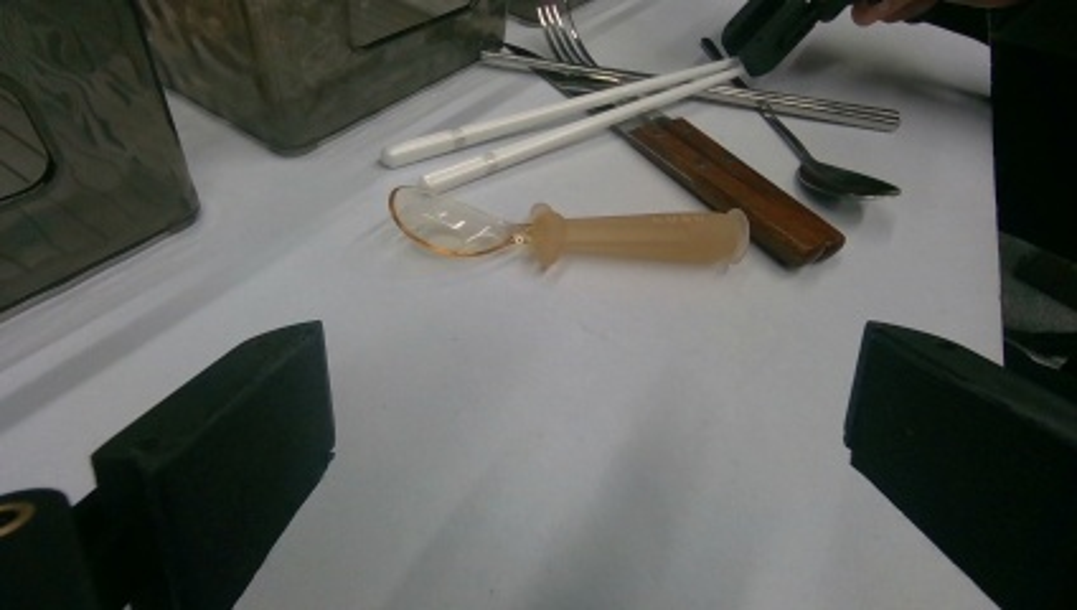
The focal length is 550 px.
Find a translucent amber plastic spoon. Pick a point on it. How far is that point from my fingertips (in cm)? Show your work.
Where the fingertips would meet: pixel (588, 336), depth ≈ 11.2 cm
Translucent amber plastic spoon: pixel (702, 237), depth ≈ 20.0 cm
Ahead = object depth - fingertip depth = 20.0 - 11.2 = 8.8 cm
Right of the fingertips ≈ 5.0 cm
Down from the fingertips ≈ -3.1 cm
Total distance = √(ahead² + right² + down²) = √(8.8² + 5.0² + (-3.1)²) = 10.6 cm
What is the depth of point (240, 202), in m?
0.19
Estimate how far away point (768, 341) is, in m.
0.19
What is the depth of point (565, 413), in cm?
15.7
